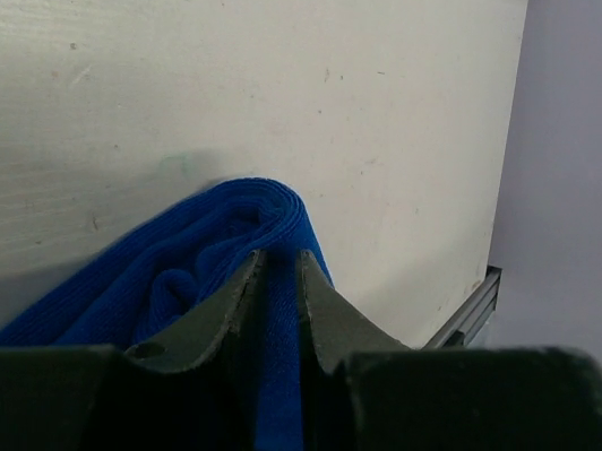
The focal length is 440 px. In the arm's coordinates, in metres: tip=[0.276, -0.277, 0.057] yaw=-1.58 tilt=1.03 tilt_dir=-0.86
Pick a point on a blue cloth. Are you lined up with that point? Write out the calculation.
Blue cloth: pixel (152, 276)
Going straight down, the gripper lands at: (206, 230)
Offset right in the image ≈ -0.023 m
Offset up in the image ≈ -0.012 m
Image right, in the arm's axes = (cos(yaw), sin(yaw)) = (cos(-1.58), sin(-1.58)) = (-0.009, -1.000)
Image up, in the arm's axes = (-sin(yaw), cos(yaw)) = (1.000, -0.009)
Move = offset right × image right + offset up × image up = -0.023 × (-0.009, -1.000) + (-0.012) × (1.000, -0.009) = (-0.012, 0.023) m
Target = tip + move = (0.276, -0.277) + (-0.012, 0.023) = (0.264, -0.254) m
Length of the move = √((-0.012)² + 0.023²) = 0.026 m
Lined up (within 0.02 m)? 0.026 ≥ 0.02, so no
